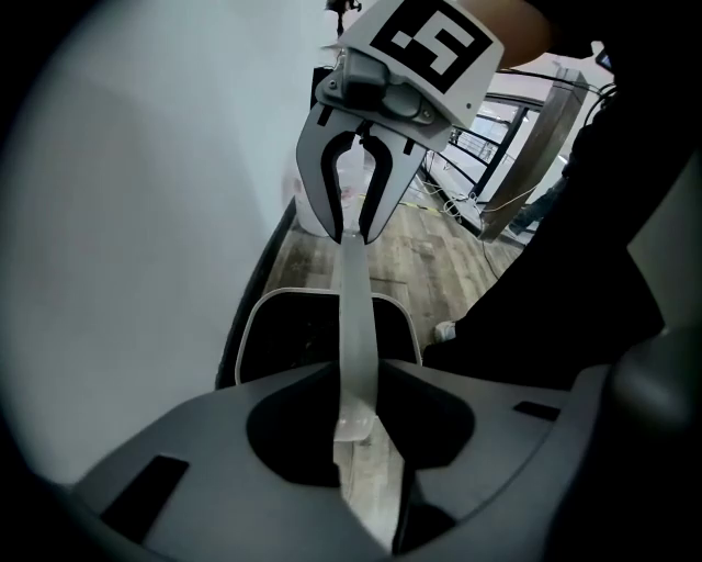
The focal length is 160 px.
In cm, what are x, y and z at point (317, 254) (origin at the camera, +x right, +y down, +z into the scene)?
(-15.6, -11.5, 71.1)

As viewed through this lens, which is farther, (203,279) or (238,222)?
(238,222)

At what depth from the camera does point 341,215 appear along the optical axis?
0.14m

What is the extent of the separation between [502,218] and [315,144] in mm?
1361

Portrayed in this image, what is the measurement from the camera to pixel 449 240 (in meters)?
0.95

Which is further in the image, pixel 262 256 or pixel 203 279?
pixel 262 256

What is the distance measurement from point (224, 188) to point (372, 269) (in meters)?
0.58

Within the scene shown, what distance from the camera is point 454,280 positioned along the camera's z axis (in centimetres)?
76.2

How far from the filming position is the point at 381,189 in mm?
124

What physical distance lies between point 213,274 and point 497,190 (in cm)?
151.2

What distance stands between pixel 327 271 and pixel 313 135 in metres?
0.58

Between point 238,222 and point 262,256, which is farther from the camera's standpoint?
point 262,256

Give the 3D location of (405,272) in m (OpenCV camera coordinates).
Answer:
(0.236, -0.034, 0.732)

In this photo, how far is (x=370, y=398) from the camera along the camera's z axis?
0.09 meters

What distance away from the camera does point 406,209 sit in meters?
1.07

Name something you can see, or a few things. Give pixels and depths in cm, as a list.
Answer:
- handle (358, 318): 10.2 cm

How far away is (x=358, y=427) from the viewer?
89 millimetres

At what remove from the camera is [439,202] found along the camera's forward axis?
1.24 m
